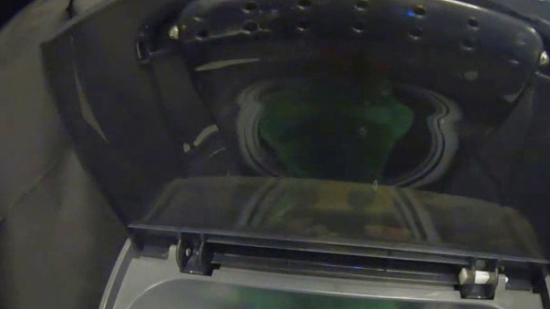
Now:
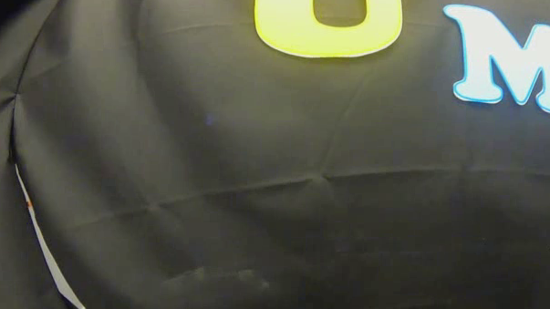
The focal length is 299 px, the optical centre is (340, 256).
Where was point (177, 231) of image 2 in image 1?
hidden
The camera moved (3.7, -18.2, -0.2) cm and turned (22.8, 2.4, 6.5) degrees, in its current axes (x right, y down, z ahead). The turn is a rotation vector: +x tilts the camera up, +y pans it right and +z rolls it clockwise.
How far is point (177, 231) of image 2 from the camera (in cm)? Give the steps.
Same point in image 1: hidden, so can't triangulate
Depth ≈ 49.8 cm
